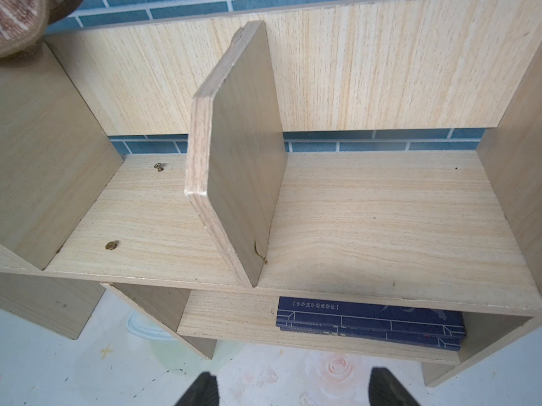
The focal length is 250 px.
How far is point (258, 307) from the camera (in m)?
0.317
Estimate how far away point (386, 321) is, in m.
0.265
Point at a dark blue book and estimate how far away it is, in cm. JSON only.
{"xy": [300, 312], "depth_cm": 27.9}
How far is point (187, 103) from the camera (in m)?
0.233
